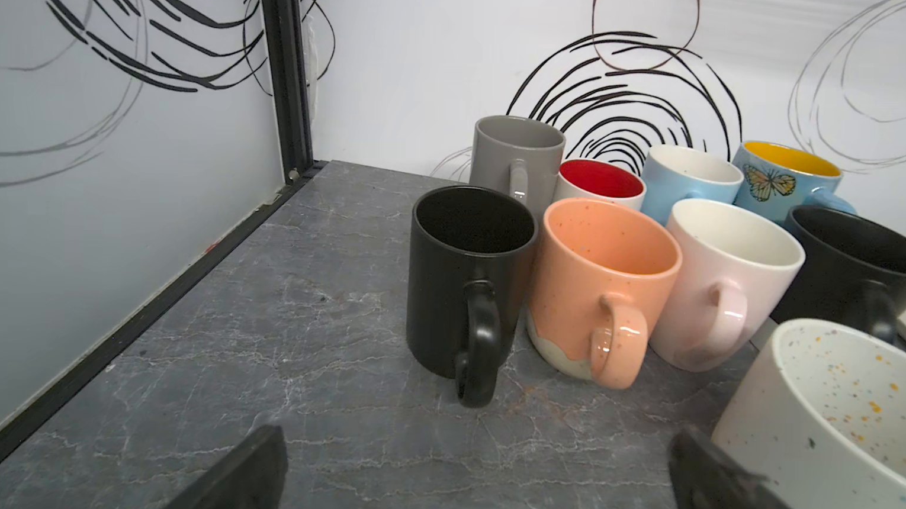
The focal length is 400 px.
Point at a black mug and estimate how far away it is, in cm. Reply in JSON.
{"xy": [471, 228], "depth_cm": 29.3}
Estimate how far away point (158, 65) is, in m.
0.33
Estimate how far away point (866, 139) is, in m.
0.49
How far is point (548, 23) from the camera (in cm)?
47.8
